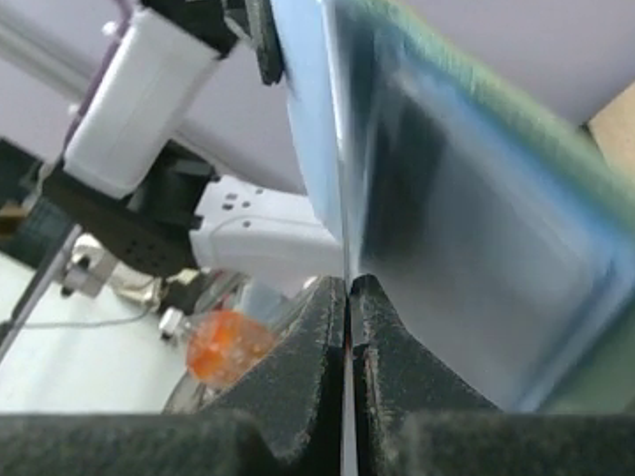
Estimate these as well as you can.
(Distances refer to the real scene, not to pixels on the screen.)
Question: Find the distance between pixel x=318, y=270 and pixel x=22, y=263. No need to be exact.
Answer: Approx. 117 inches

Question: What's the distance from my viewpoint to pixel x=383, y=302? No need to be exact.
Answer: Approx. 5 inches

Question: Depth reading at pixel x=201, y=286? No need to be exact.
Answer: Approx. 73 inches

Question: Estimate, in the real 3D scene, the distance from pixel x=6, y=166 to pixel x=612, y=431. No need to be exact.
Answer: Approx. 53 inches

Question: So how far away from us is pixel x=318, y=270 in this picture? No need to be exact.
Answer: Approx. 22 inches

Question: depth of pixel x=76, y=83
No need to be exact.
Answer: Approx. 31 inches

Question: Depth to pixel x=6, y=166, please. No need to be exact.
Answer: Approx. 49 inches

